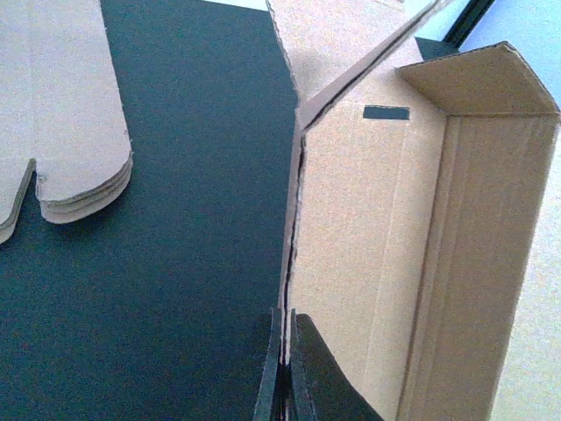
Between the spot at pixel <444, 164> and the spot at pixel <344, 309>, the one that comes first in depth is the spot at pixel <344, 309>.
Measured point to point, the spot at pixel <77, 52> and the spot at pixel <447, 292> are 33.8 centimeters apart.
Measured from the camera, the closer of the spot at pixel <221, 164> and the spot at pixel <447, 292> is the spot at pixel <447, 292>.
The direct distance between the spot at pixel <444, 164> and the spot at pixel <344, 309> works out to 9.5 centimeters.
